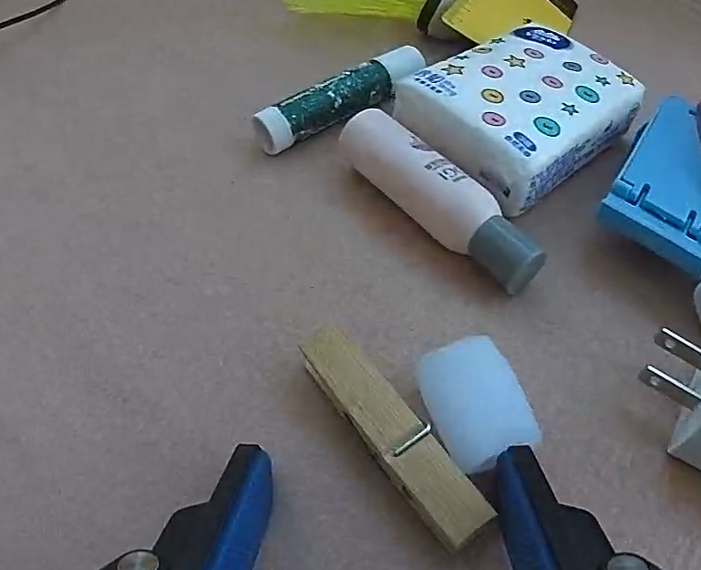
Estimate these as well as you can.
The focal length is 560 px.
- The point at (325, 110) vs the point at (513, 378): is the first one nearer the camera?
- No.
- What's the distance from my viewpoint to the point at (211, 140)?
- 0.195 m.
- Work out how far the point at (407, 115) is from the camera's viewpoint.
- 0.168 m.
- Say which is more distant from the camera: the point at (510, 446) or the point at (411, 224).
- The point at (411, 224).
- Give me the range from the camera to the point at (287, 148).
- 0.185 m.
- Distance between the point at (513, 378) and the point at (325, 110) please
- 0.112 m.
- how far the point at (407, 115) from the point at (287, 148)
- 0.043 m.
